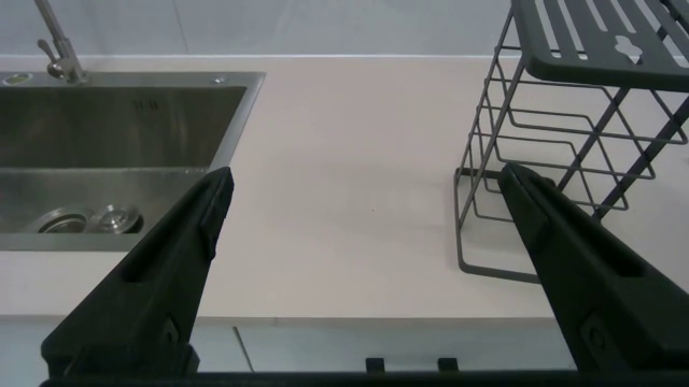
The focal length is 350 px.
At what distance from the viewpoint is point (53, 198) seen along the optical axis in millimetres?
633

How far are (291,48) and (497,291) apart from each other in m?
0.595

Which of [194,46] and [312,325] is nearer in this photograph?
[312,325]

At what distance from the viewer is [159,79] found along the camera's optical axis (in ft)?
2.014

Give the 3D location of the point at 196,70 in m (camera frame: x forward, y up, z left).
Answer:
(0.646, 0.240, 0.273)

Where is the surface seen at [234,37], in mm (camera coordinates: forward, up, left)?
(678, 317, 213)

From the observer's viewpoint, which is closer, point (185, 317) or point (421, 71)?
point (185, 317)

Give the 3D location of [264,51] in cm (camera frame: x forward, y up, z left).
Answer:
(69.6, 29.7, 15.8)

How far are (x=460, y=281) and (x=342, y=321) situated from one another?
114 millimetres

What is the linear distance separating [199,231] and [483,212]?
1.113 ft

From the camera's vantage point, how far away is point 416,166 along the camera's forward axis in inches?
17.26

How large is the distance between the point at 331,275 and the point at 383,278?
49mm

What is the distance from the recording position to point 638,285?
7.6cm

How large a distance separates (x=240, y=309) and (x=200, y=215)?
0.223 m

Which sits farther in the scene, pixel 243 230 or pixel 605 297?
pixel 243 230

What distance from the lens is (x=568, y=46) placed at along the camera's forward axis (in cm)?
21.5

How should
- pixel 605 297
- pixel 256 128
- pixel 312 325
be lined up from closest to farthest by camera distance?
pixel 605 297, pixel 312 325, pixel 256 128

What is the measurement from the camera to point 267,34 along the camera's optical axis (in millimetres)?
679

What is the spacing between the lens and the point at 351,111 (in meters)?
0.536

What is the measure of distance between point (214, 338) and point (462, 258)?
24.8cm

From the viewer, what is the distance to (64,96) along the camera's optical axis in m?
0.603

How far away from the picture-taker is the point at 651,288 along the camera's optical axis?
2.95 inches

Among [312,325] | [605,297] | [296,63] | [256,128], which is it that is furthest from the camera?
[296,63]
